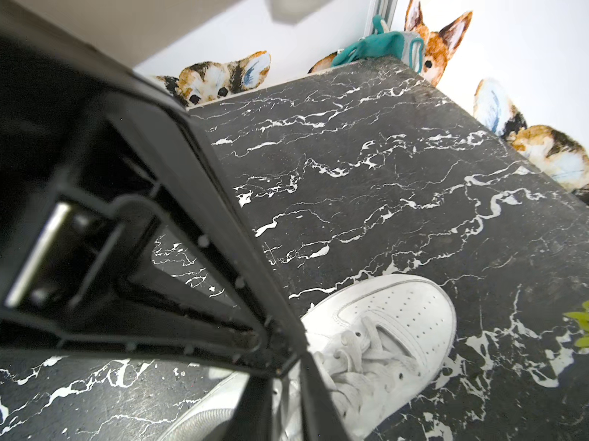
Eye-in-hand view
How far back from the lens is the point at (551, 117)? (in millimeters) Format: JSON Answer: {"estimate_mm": 360}
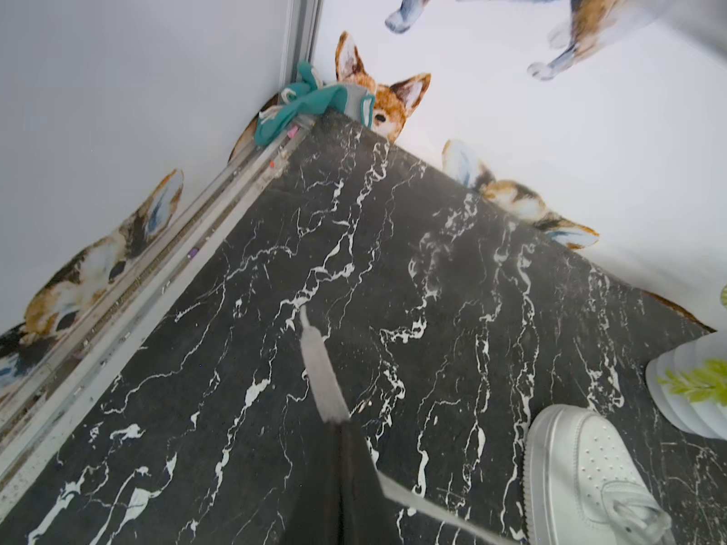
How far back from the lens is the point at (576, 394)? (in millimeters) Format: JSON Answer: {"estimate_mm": 407}
